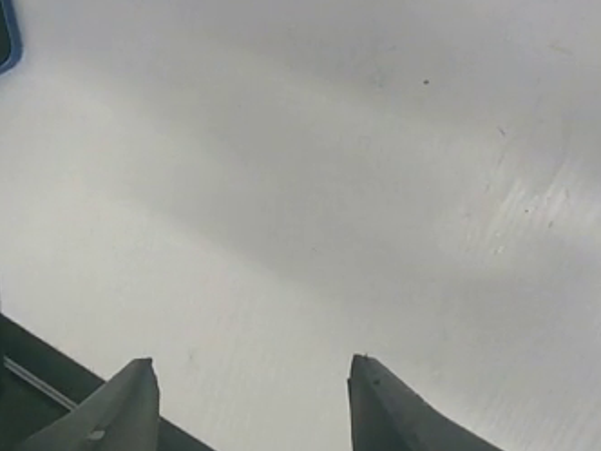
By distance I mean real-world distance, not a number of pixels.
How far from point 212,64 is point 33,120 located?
0.444 ft

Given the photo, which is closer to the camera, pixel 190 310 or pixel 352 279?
pixel 352 279

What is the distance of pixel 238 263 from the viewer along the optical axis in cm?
39.9

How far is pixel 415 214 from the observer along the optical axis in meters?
0.360

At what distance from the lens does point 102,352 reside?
0.437 meters

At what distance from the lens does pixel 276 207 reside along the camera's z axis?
38.9 centimetres

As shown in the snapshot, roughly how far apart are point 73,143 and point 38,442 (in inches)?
14.71

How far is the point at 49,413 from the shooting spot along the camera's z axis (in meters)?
0.453

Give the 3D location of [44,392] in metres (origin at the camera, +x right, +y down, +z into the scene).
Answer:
(-0.171, 0.111, 0.455)

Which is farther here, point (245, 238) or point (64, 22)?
point (64, 22)

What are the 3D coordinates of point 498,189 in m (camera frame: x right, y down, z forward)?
(0.094, -0.017, 0.345)

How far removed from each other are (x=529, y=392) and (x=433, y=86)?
0.155 meters

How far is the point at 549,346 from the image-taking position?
13.24 inches

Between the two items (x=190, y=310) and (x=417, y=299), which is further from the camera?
(x=190, y=310)

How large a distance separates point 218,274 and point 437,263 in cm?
12.5

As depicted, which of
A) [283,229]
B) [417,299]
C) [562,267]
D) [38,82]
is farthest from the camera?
[38,82]

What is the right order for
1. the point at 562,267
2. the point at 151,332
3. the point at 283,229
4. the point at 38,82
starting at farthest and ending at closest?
the point at 38,82 → the point at 151,332 → the point at 283,229 → the point at 562,267

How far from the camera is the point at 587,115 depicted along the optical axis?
33.0cm

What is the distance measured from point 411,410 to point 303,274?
27.6 cm

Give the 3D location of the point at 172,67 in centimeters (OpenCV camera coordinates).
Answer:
(-7.4, -9.0, 41.4)

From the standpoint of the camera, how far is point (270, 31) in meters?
0.390

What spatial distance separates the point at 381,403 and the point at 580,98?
26.1 cm

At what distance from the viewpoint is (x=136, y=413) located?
0.385 ft
